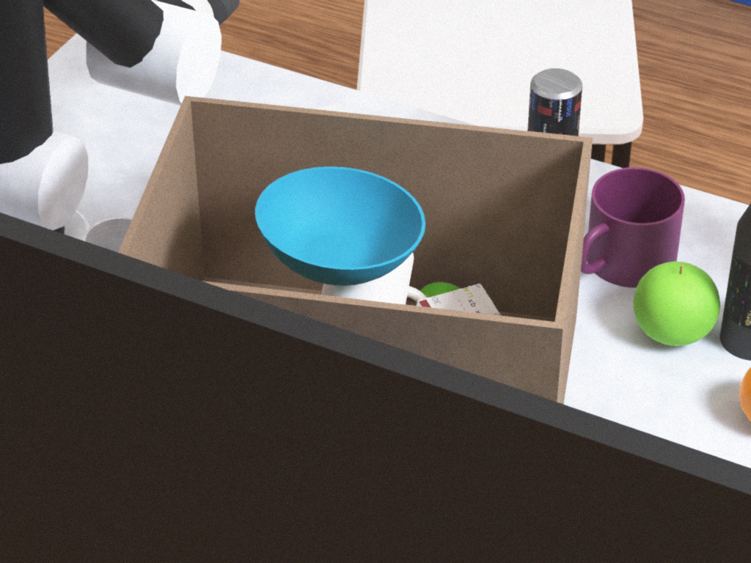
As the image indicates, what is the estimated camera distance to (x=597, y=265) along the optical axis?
1.936 m

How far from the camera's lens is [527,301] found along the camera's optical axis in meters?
1.901

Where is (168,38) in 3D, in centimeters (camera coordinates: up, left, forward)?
(23.4, 19.9, 187.8)

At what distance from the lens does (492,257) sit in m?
1.872

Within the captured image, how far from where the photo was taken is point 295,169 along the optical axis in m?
1.844

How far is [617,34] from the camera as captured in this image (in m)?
3.136

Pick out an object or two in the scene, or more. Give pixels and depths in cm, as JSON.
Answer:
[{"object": "mug", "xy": [630, 242], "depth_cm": 190.9}]

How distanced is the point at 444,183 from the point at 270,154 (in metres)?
0.165

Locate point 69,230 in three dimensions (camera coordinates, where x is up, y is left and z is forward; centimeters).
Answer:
(5.1, 30.7, 196.1)

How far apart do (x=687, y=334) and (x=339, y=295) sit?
0.342 meters

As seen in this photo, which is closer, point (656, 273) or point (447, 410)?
point (447, 410)

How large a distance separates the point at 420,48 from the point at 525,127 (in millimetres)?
262

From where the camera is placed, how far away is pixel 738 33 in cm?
395.6

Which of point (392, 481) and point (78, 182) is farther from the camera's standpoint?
point (78, 182)

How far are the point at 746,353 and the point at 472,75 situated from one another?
1.268 m

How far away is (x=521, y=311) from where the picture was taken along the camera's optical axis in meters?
1.911

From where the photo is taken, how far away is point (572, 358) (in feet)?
6.132

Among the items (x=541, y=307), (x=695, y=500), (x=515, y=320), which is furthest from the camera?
(x=541, y=307)
